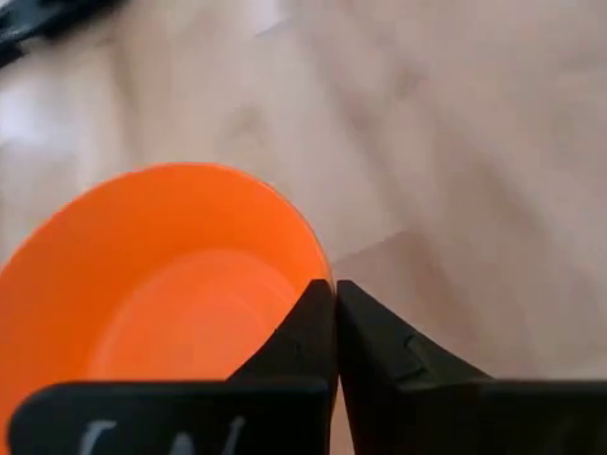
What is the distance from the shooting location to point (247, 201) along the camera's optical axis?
0.436 feet

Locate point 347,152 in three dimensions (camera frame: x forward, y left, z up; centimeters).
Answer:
(22.3, -2.4, 4.1)

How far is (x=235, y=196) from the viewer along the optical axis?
13.5 cm

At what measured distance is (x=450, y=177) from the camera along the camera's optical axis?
0.647ft

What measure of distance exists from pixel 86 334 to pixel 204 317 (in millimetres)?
45

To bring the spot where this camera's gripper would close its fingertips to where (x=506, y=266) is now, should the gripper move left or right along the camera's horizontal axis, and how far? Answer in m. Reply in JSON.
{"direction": "right", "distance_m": 0.076}

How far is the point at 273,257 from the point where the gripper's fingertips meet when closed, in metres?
0.040

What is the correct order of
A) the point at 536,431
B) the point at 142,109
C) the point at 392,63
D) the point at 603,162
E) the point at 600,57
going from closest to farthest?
the point at 536,431
the point at 603,162
the point at 600,57
the point at 392,63
the point at 142,109

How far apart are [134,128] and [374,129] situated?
0.176m

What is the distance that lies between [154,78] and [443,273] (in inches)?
10.15

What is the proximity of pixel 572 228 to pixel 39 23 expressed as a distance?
0.453m

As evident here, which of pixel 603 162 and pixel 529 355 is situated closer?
pixel 529 355

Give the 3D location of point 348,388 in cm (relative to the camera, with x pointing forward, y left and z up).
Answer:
(8.7, -1.0, -3.4)

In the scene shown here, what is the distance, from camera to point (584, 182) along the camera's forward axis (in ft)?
0.578

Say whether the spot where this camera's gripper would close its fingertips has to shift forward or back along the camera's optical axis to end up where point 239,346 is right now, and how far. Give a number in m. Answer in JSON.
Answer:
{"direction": "forward", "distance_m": 0.032}

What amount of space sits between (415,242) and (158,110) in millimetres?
209

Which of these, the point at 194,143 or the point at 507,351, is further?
the point at 194,143

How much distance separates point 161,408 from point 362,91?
0.757ft

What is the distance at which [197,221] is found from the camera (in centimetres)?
14.8

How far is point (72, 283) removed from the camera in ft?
0.479

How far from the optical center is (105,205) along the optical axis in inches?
5.59

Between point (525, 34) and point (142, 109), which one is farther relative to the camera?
point (142, 109)

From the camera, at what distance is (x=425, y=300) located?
17.6 cm

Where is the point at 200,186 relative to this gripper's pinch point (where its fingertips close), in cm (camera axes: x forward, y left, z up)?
(2.8, 4.3, 3.4)

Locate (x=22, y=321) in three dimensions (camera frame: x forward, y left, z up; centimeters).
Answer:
(13.5, 9.5, -3.2)

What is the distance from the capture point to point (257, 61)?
11.12 inches

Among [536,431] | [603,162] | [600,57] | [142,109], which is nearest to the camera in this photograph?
[536,431]
